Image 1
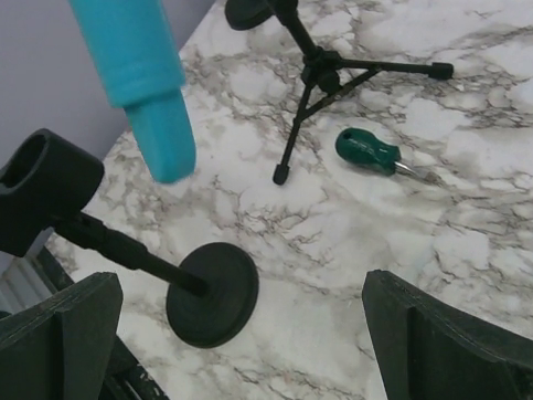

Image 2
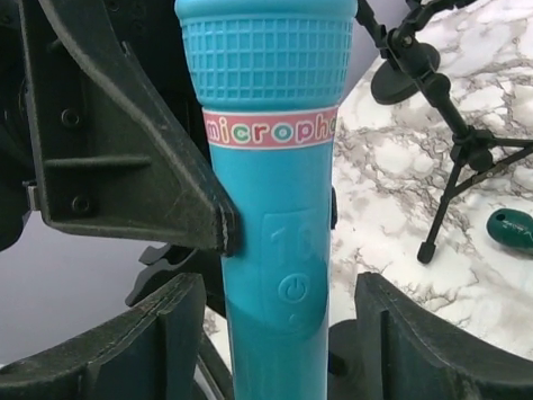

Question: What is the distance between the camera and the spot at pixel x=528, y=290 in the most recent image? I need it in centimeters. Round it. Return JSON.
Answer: {"answer_cm": 35}

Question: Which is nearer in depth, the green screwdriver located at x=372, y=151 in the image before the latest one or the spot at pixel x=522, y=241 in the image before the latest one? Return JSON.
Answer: {"answer": "spot at pixel x=522, y=241 in the image before the latest one"}

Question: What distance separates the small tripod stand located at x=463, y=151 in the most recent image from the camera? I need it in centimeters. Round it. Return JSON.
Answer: {"answer_cm": 40}

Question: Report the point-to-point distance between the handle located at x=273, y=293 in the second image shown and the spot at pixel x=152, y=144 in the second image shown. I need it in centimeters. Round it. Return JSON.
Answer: {"answer_cm": 6}

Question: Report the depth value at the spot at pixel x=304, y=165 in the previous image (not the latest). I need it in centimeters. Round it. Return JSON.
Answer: {"answer_cm": 46}

